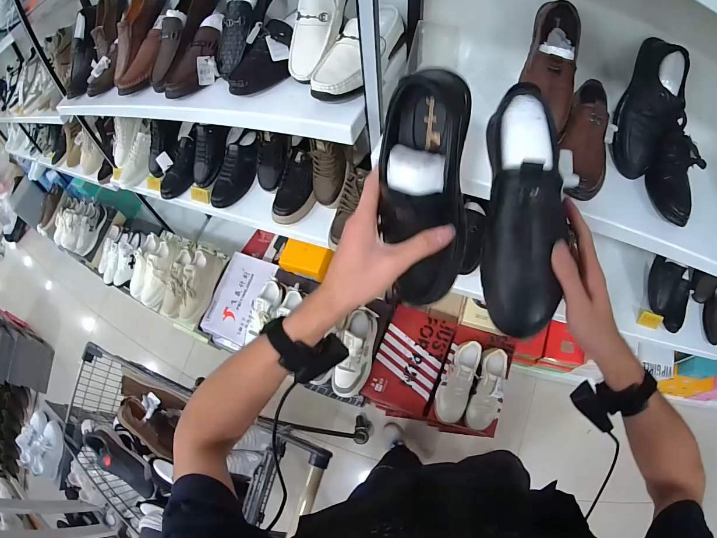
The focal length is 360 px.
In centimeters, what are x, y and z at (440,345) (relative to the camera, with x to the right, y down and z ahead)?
(25.4, 24.2, 109.4)

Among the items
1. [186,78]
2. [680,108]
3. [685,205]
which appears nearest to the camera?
[680,108]

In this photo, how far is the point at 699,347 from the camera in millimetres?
696

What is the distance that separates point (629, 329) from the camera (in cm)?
81.2

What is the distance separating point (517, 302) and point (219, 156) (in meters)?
0.93

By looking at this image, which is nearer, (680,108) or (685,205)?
(680,108)

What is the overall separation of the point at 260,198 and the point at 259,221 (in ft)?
0.21

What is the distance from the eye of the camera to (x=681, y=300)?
71.9cm

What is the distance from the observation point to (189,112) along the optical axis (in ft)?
2.08

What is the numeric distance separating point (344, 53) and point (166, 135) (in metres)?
0.78

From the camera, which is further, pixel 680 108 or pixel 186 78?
pixel 186 78

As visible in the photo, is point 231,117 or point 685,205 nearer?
point 685,205

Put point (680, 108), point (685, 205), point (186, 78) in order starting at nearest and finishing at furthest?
point (680, 108), point (685, 205), point (186, 78)

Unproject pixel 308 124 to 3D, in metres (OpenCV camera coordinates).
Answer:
(-0.085, -0.232, 0.545)

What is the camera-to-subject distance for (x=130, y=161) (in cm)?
107.2

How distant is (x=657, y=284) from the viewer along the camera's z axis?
71.7 centimetres

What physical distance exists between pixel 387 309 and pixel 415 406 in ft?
1.06

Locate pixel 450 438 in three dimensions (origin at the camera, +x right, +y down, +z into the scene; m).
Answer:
(0.370, 0.730, 1.377)

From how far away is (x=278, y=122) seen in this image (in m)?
0.56

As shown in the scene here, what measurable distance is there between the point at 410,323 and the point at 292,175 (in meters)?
0.59

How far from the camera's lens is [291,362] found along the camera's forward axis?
36.1 cm

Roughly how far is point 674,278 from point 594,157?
0.60m

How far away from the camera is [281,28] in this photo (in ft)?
1.78
